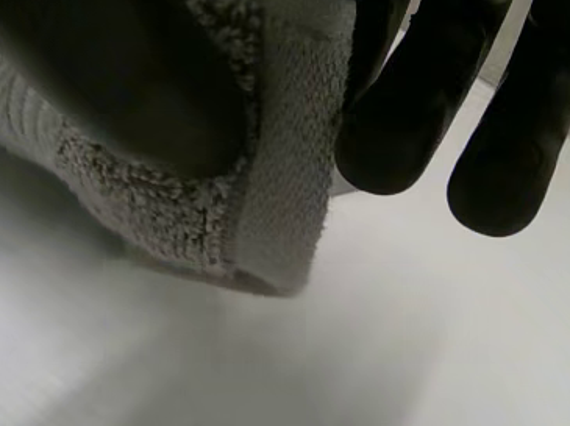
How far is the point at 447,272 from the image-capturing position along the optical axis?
0.316m

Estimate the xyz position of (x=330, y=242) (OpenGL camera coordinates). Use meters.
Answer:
(0.022, -0.014, -0.296)

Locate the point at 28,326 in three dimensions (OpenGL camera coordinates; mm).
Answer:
(-80, -36, -193)

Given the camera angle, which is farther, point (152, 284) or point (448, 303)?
point (448, 303)

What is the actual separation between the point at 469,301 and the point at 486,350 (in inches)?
1.22

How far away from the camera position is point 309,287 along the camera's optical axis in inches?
10.37

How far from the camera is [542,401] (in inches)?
10.54

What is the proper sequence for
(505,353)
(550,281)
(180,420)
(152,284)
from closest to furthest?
(180,420) → (152,284) → (505,353) → (550,281)

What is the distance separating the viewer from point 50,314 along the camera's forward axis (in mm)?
200

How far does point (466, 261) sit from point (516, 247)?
0.058 metres

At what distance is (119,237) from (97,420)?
8.0cm

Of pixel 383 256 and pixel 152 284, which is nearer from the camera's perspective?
pixel 152 284

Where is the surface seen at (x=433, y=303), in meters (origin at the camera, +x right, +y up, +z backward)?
(0.071, -0.043, -0.290)

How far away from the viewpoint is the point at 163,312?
0.220 meters

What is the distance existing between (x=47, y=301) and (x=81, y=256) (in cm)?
2.6

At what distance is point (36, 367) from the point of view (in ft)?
0.602

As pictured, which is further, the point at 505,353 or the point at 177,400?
the point at 505,353

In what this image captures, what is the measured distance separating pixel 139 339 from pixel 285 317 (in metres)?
0.061

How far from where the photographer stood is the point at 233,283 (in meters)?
0.246

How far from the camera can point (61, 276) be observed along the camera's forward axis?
0.213 metres

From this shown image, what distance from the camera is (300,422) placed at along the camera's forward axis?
0.208 m

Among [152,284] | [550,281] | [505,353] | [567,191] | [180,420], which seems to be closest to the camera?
[180,420]
